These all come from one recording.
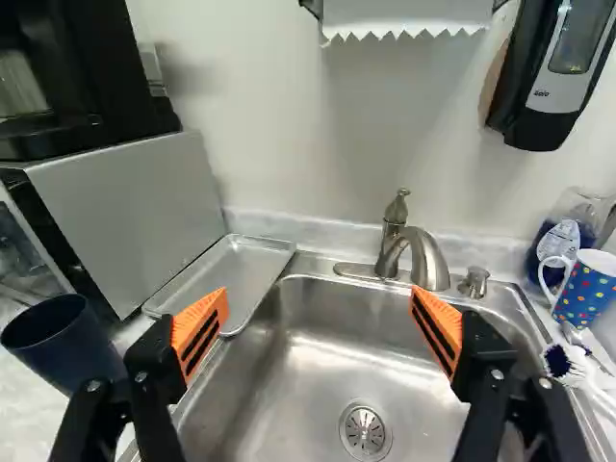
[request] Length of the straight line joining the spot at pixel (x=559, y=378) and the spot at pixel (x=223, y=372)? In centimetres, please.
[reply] 54.2 cm
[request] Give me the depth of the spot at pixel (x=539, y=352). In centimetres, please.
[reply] 39.6 cm
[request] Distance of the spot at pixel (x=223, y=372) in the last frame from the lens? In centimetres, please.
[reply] 40.8 cm
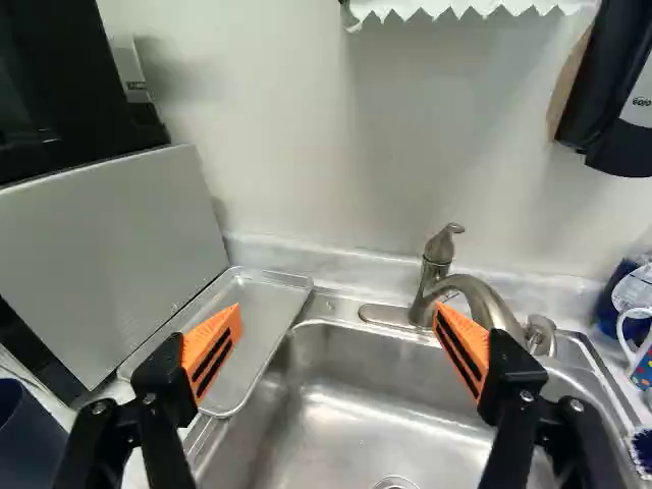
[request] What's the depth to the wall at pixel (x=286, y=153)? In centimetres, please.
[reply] 50.3 cm
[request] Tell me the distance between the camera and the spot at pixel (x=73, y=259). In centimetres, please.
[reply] 31.4 cm
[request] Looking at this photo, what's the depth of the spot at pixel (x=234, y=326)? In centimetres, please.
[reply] 17.3 cm
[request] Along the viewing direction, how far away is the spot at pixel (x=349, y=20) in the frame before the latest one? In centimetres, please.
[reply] 28.4 cm
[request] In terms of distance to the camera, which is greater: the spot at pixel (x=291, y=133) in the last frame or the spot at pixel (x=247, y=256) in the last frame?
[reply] The spot at pixel (x=247, y=256) in the last frame
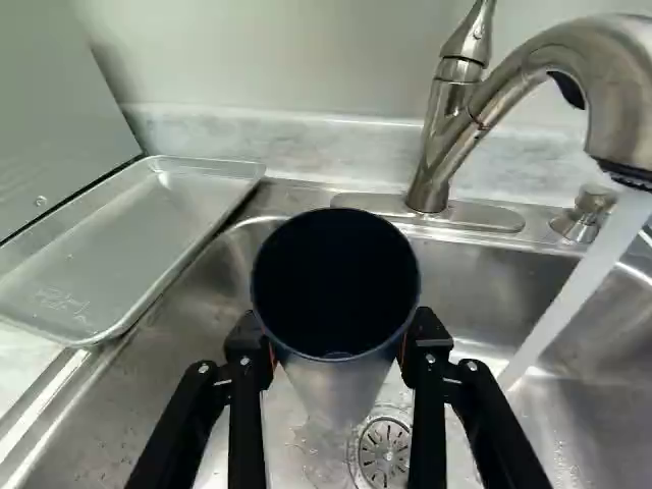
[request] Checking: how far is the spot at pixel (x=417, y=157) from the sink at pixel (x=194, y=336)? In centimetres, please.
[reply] 39.7 cm
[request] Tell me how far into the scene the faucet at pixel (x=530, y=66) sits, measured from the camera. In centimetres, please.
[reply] 14.0 cm
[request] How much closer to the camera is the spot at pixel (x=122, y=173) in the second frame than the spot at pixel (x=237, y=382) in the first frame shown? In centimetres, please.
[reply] 8.9 cm
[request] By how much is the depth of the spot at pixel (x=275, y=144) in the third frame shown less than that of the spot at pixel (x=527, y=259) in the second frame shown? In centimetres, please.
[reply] 8.2 cm
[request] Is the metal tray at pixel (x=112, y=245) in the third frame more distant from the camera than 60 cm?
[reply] No
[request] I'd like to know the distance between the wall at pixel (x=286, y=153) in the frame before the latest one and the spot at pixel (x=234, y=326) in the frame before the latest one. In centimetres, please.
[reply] 42.2 cm
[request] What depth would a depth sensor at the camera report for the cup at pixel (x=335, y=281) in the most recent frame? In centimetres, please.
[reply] 17.5 cm
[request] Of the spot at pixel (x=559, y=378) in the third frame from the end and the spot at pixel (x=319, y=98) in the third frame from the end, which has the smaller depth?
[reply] The spot at pixel (x=559, y=378) in the third frame from the end
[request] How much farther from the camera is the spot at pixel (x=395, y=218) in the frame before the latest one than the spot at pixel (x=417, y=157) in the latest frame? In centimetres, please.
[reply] 14.1 cm
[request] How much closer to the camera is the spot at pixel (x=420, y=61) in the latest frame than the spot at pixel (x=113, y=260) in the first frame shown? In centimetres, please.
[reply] 8.8 cm
